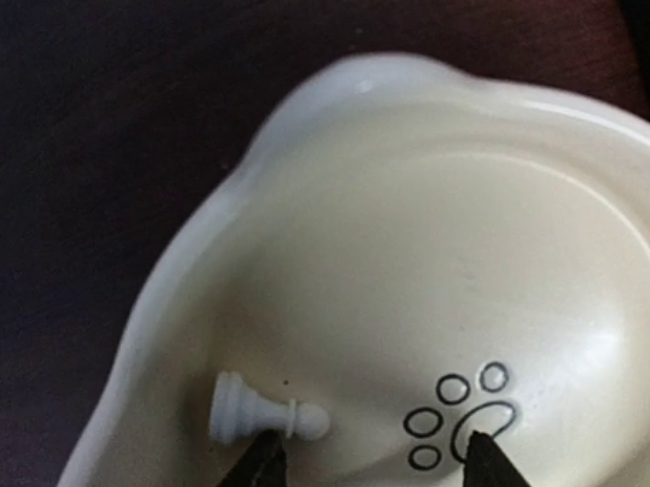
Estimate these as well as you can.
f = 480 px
Operator: How would the gripper need to translate, in its own coordinates, for its tips to touch the cream paw-print bowl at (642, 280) (cm)?
Robot: right: 5.6 centimetres; up: 3.6 centimetres; forward: 1.3 centimetres
